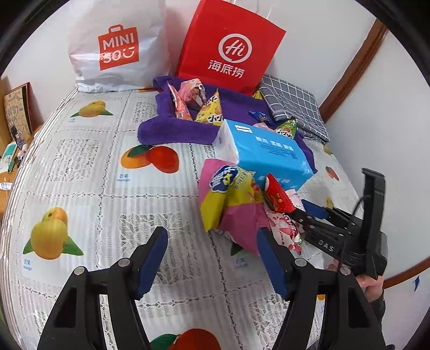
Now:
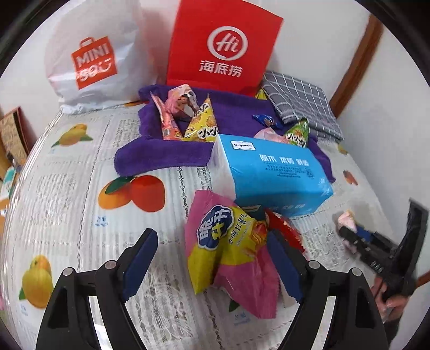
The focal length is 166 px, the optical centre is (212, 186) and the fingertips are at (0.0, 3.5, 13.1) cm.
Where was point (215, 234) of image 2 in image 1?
[226, 181]
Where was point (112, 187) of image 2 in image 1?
[133, 152]
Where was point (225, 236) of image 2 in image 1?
[232, 184]
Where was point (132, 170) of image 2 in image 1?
[152, 140]
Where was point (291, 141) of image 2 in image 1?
[280, 134]
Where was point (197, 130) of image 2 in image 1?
[207, 116]
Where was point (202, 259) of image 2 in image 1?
[214, 201]
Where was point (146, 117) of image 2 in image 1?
[165, 101]
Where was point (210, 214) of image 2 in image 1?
[221, 170]
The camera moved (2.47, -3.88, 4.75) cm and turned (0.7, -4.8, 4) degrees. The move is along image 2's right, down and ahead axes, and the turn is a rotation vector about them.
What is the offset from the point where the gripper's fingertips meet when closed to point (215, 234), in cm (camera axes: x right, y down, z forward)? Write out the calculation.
Match in image 1: (226, 181)
Lens distortion: small
Corrected for the turn = (226, 181) rotated by (-0.7, 4.8, -4) degrees = (240, 182)
Parallax in y = 182 - 234 = -52 px
Pixels from centre = 182 - 186 = -4 px
Depth = (focal length · move down - pixels from centre · move ahead) / parallax = (166 · (-3.88) - (-4) · 4.75) / (-52) = (-644.08 - (-19)) / (-52) = -625.08 / (-52) = 12.0 cm
Right of the camera ≈ 0.3 cm
Down from the camera ≈ 3.6 cm
From the fingertips = (right, down, depth) - fingertips = (0.3, 3.6, 12.0) - (0.0, 3.5, 13.1) = (0.3, 0.1, -1.1) cm
Would the fingertips close on that exact spot? yes
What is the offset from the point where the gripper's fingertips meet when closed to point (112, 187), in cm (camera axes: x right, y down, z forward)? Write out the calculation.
Match in image 1: (133, 152)
Lens distortion: too large to triangulate
Estimated depth ≈ 17.2 cm
Right of the camera ≈ -11.9 cm
Down from the camera ≈ 0.0 cm
From the fingertips = (right, down, depth) - fingertips = (-11.9, 0.0, 17.2) - (0.0, 3.5, 13.1) = (-11.9, -3.5, 4.1) cm
Would the fingertips close on that exact spot? no
